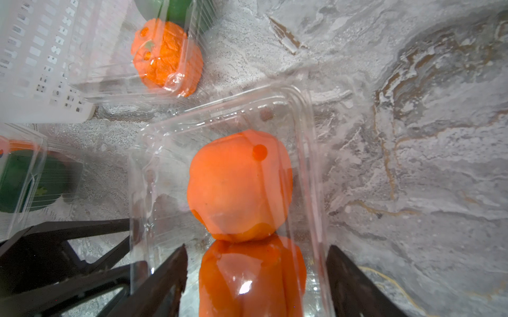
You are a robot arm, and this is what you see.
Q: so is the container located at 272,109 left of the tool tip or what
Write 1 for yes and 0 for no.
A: 0
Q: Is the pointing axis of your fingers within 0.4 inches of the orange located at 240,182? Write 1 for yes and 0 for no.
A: 0
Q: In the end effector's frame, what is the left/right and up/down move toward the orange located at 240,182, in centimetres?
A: The gripper should go 0.9 centimetres left and 2.0 centimetres up.
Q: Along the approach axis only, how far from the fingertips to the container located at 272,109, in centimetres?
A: Approx. 10.9 centimetres.
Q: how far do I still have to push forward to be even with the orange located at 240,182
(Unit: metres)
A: 0.036 metres or so.
